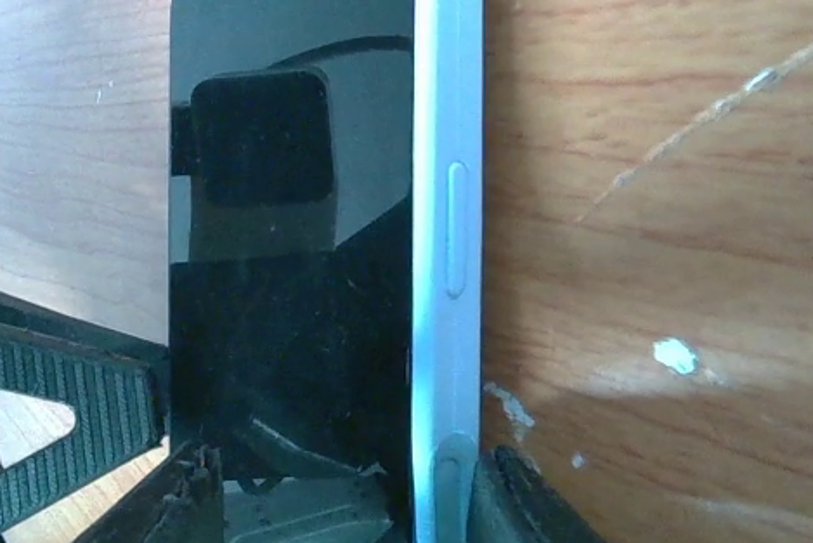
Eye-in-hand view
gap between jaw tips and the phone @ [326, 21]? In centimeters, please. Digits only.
6.7
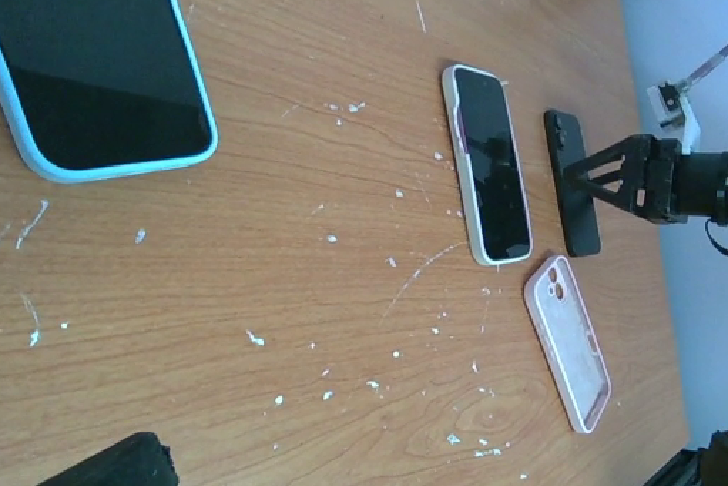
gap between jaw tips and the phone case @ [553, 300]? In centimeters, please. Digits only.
40.9
